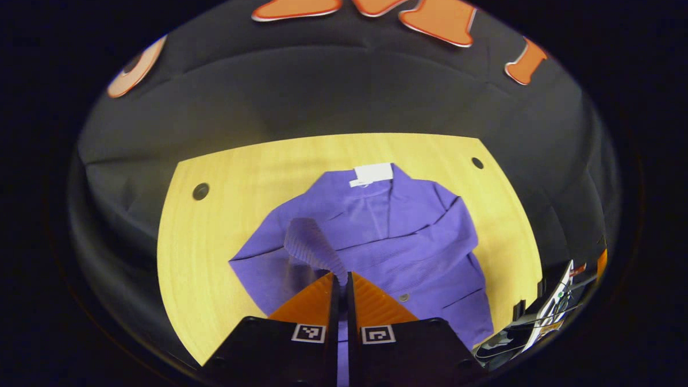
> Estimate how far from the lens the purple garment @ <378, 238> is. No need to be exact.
Estimated at 36 cm.
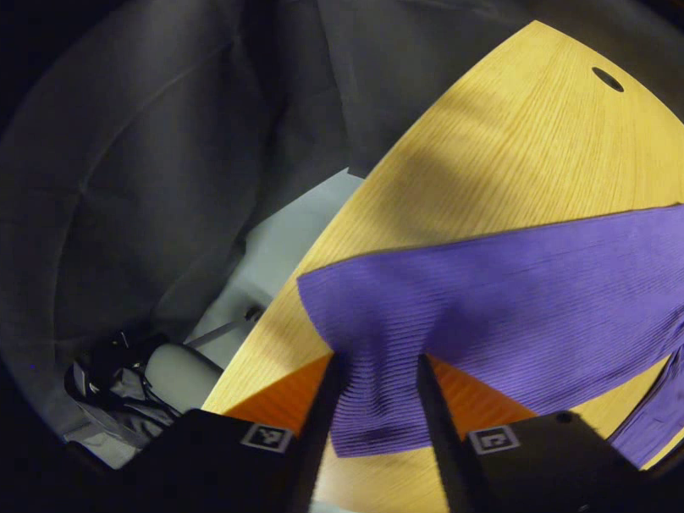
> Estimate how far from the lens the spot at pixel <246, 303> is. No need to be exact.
Estimated at 109 cm.
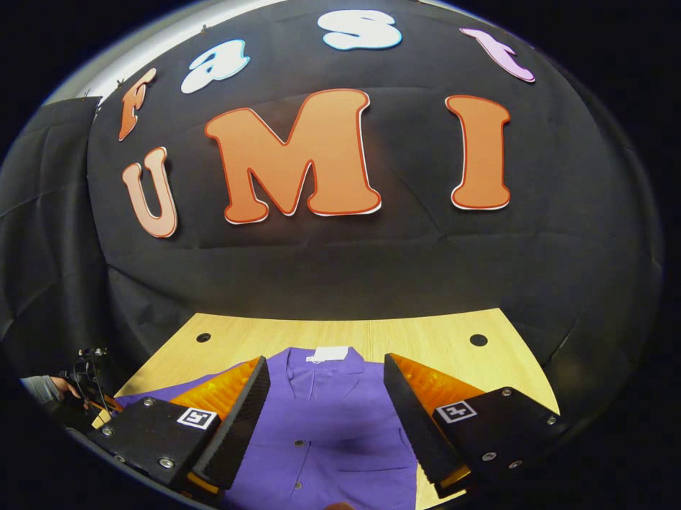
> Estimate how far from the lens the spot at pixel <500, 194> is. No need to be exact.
Estimated at 40 cm.
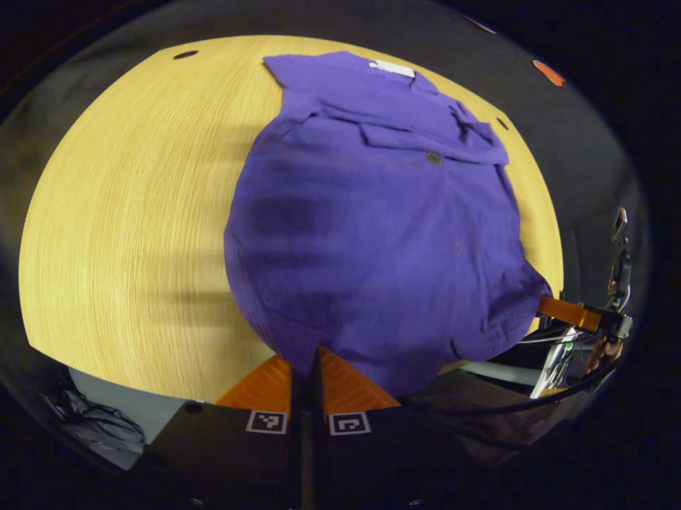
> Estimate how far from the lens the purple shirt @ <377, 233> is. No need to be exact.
Estimated at 23 cm.
